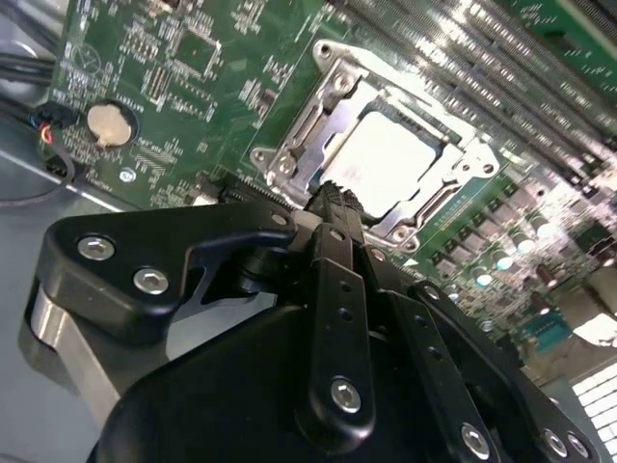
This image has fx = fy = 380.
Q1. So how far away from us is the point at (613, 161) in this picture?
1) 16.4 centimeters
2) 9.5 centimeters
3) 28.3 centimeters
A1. 1

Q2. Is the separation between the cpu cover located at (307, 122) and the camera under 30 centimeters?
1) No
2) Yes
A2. 2

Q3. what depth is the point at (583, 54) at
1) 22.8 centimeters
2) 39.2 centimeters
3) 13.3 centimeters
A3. 3

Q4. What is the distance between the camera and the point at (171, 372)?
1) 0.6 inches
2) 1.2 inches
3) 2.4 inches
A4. 3

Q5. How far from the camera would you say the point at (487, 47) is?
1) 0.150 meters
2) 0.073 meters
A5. 1

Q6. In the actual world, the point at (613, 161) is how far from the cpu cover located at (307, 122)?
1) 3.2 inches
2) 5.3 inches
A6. 2

